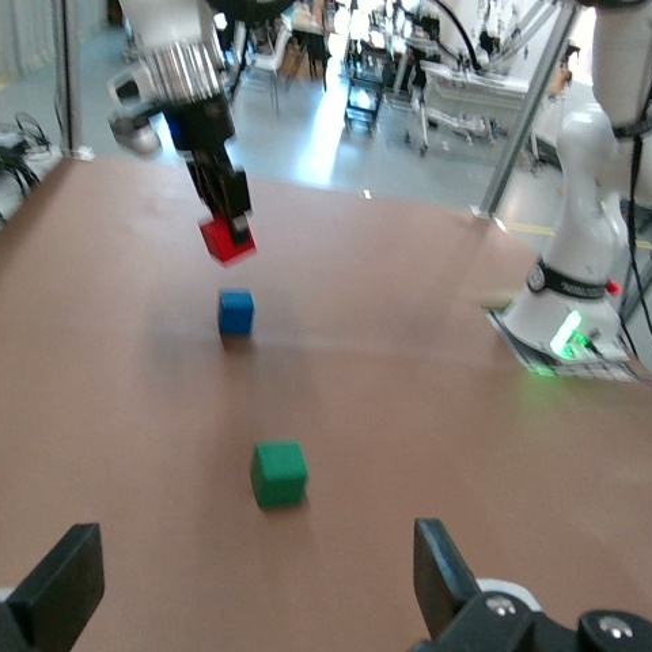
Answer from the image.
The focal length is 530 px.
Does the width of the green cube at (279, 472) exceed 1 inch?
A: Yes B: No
A

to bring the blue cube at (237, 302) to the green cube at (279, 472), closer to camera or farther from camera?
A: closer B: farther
A

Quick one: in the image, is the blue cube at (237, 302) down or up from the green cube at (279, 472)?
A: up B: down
A

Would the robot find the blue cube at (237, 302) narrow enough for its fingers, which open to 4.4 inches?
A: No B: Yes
B

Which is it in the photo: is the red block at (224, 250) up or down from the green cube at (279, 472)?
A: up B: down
A

